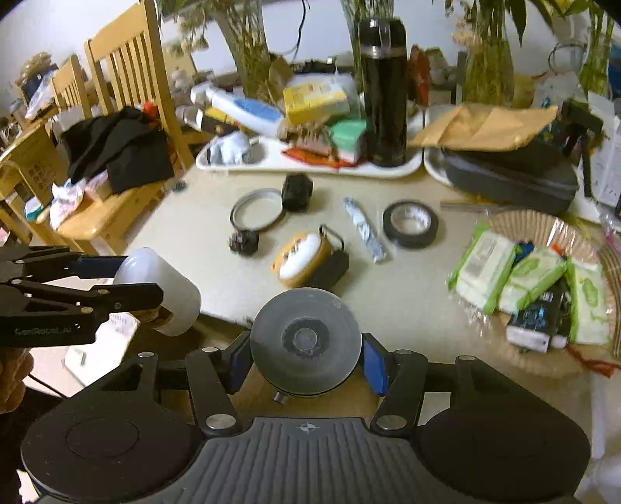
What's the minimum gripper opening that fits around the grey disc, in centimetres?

about 5.1 centimetres

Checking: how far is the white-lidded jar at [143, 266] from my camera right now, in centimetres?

about 18.9 centimetres

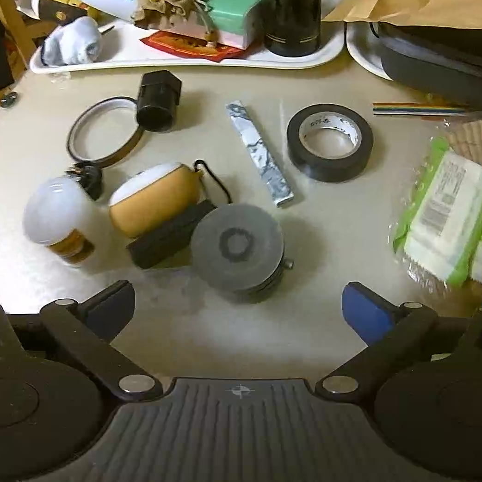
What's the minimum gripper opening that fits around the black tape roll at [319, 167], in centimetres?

about 6.9 centimetres

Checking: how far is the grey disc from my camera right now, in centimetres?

about 20.9 centimetres

